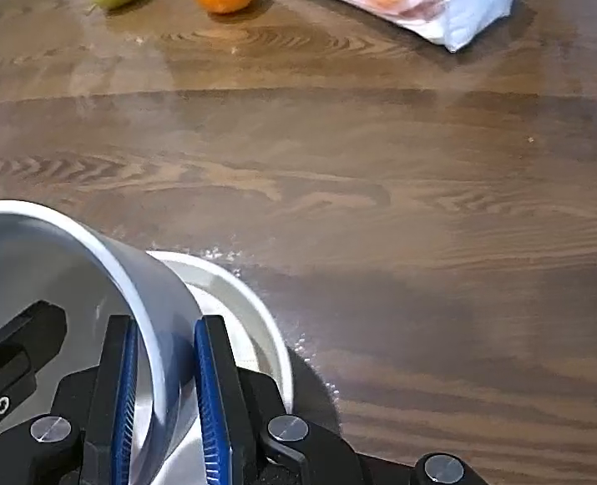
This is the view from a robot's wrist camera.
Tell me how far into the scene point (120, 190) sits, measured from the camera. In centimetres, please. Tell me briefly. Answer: The distance from the camera to point (120, 190) is 33.5 cm.
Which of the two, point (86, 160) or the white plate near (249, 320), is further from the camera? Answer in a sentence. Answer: From the camera's viewpoint, the farther of point (86, 160) and the white plate near (249, 320) is point (86, 160).
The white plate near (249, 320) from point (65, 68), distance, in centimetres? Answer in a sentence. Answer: From the white plate near (249, 320) to point (65, 68) it is 34.6 cm.
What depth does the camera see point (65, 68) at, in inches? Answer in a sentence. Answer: Seen from the camera, point (65, 68) lies at a depth of 16.8 in.
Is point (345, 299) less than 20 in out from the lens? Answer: Yes.
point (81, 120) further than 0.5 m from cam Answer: No.
